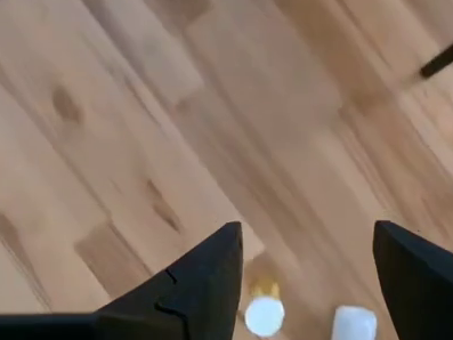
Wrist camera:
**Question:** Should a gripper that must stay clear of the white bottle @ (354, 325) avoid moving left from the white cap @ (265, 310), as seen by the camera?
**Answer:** No.

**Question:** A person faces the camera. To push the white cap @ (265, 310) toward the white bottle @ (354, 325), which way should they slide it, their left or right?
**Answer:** Left.

